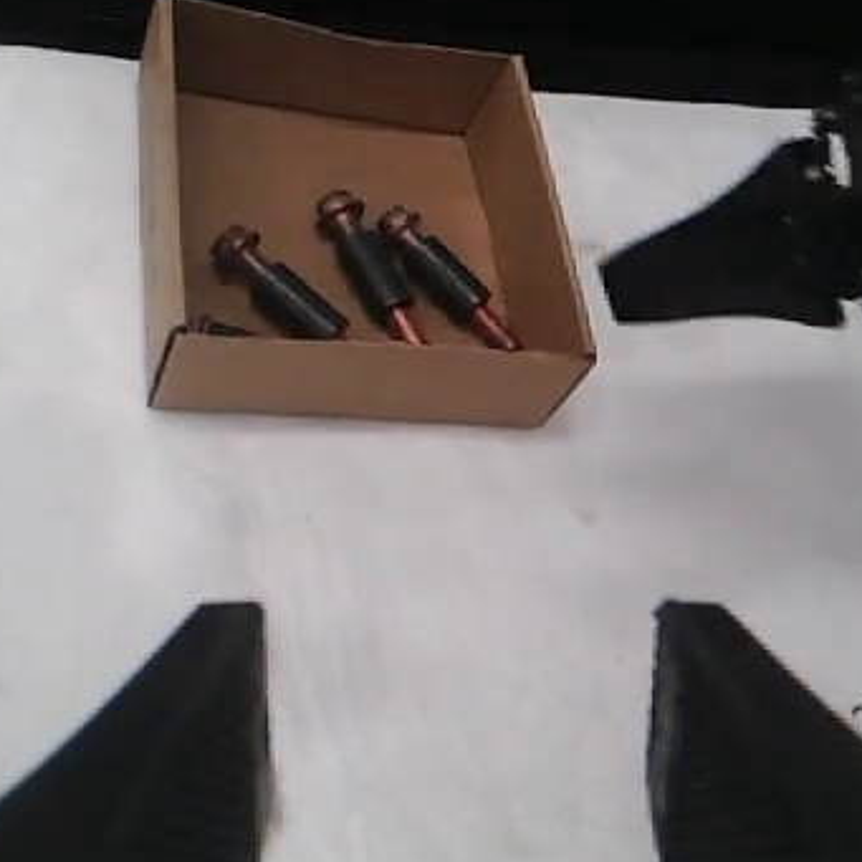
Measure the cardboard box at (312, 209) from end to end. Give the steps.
True size ≈ 15.7 cm
Opposite edges: (143, 201), (562, 221)
Apparent size = √((562 - 143)² + (221 - 201)²) = 419 px
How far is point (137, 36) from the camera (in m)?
0.542
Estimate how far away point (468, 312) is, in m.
0.488
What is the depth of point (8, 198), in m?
0.455
